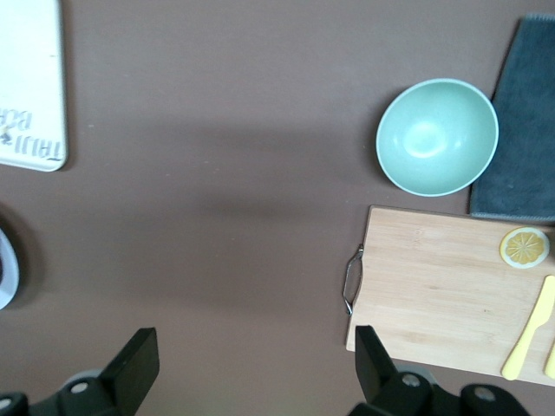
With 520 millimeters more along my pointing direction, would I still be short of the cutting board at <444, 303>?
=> no
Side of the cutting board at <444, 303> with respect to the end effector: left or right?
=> right
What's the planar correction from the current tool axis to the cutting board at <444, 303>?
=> 252 millimeters to the right, then 113 millimeters down
